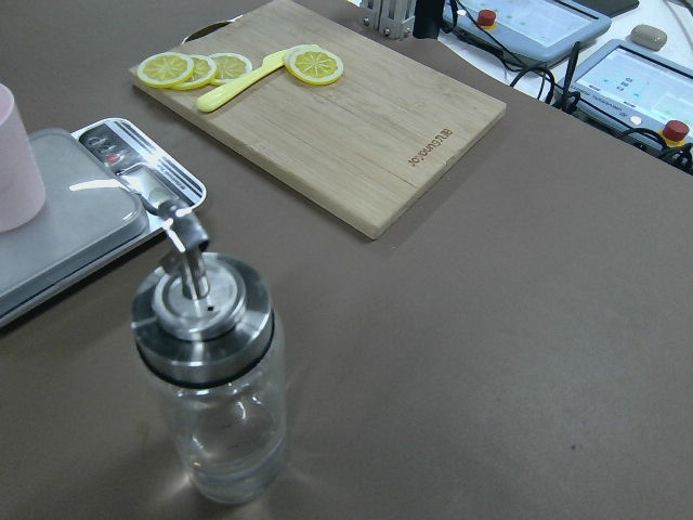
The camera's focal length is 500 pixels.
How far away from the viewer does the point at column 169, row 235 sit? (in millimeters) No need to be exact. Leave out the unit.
152
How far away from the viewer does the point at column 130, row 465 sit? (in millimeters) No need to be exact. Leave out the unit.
303
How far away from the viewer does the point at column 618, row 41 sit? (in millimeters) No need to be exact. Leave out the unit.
823
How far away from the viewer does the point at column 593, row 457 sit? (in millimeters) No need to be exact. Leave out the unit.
327
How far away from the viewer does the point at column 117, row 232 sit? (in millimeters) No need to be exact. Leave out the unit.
367
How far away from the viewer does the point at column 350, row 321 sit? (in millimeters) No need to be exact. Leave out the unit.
377
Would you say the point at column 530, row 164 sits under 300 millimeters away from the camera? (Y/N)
N
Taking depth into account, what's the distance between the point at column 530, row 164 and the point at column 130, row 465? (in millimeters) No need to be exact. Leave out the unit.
433
